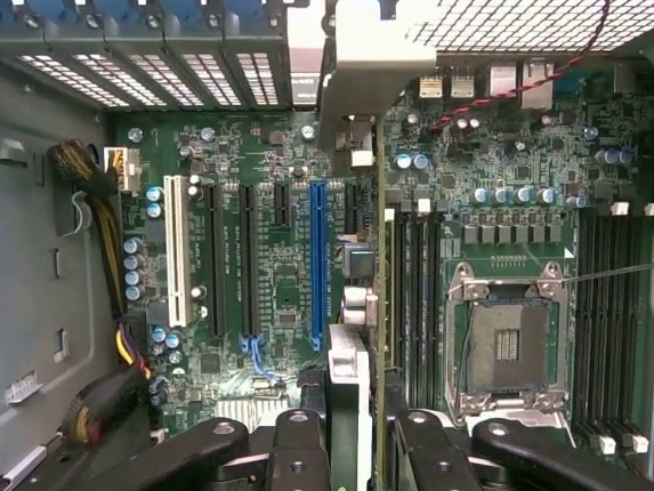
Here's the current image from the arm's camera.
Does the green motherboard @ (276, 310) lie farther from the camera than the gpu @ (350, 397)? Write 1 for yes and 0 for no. 1
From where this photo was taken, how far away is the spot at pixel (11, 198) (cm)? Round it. ~18 cm
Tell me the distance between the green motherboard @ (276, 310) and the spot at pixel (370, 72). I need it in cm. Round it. ~19 cm
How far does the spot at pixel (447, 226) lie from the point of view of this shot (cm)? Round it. ~27 cm
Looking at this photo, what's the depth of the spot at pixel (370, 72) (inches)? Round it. ~4 in
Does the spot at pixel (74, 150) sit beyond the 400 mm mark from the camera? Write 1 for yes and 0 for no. 0
